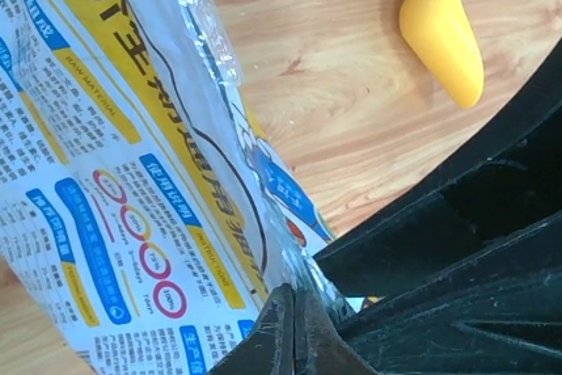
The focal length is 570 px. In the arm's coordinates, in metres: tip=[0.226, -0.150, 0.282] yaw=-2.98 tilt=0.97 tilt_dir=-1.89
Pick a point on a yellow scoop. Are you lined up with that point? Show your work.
Yellow scoop: at (434, 24)
Where the gripper would land if lowered vertically: (59, 227)
Offset right in the image ≈ 0.299 m
Offset up in the image ≈ 0.174 m
Image right, in the arm's axes = (cos(yaw), sin(yaw)) = (cos(-2.98), sin(-2.98)) = (-0.987, -0.161)
Image up, in the arm's axes = (-sin(yaw), cos(yaw)) = (0.161, -0.987)
Move = offset right × image right + offset up × image up = 0.299 × (-0.987, -0.161) + 0.174 × (0.161, -0.987) = (-0.267, -0.220) m
Goal = tip + move = (0.226, -0.150) + (-0.267, -0.220) = (-0.041, -0.370) m
Distance to move = √((-0.267)² + (-0.220)²) = 0.346 m
Lined up (within 0.02 m)? 0.346 ≥ 0.02, so no
